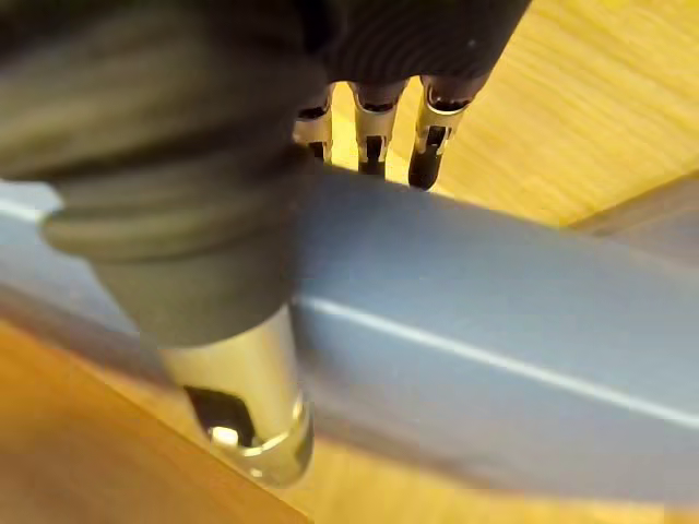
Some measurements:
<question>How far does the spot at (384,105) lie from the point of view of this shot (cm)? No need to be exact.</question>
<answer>10 cm</answer>
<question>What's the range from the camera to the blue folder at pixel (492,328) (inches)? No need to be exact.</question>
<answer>3 in</answer>
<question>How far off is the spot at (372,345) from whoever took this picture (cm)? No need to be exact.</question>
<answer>9 cm</answer>
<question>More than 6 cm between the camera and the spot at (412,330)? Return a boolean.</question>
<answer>true</answer>
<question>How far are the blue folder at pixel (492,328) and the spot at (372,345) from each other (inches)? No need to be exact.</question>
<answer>1 in</answer>
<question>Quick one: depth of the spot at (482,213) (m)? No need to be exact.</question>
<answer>0.10 m</answer>
